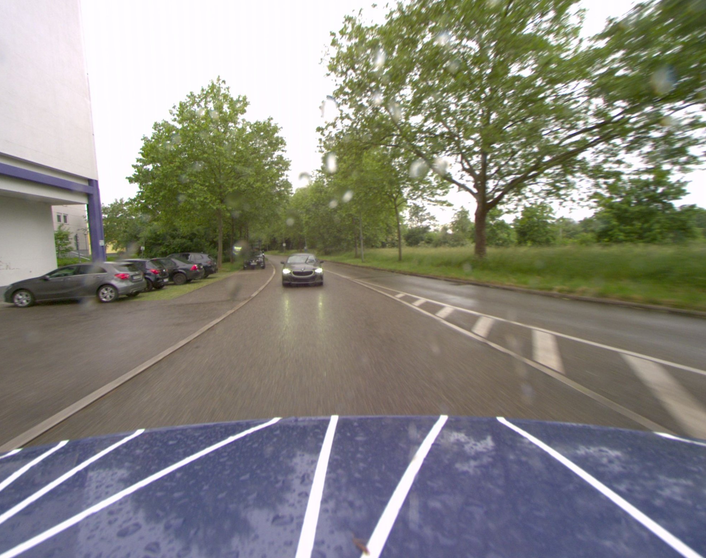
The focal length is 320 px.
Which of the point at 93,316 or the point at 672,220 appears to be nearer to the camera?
the point at 93,316

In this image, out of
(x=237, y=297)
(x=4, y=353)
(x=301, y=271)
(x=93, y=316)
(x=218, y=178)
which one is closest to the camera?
(x=4, y=353)

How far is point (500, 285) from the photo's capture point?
1211cm

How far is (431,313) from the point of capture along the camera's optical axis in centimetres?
853

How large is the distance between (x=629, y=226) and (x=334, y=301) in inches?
1394

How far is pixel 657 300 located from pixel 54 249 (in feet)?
80.5

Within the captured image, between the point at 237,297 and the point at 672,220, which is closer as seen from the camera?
the point at 237,297

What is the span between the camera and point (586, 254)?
13019mm

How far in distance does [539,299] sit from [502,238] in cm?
4604

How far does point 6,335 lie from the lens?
7.41 meters

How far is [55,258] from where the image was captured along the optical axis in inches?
650

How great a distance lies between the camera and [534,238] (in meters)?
57.8

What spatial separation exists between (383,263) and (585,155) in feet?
48.2

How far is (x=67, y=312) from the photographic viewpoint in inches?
394

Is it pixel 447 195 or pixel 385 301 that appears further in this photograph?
pixel 447 195

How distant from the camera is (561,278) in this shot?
464 inches

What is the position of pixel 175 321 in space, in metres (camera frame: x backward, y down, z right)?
(-8.19, 1.08, -4.59)

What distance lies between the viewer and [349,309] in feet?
31.1

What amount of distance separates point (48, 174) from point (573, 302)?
21.2 meters

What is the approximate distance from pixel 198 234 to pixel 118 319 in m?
32.0

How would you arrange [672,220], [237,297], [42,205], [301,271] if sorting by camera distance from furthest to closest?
1. [672,220]
2. [42,205]
3. [301,271]
4. [237,297]

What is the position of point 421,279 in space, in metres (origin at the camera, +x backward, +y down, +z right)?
(-17.11, -0.05, 3.53)

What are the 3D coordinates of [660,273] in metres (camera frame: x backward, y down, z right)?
(-9.77, -0.19, 8.75)
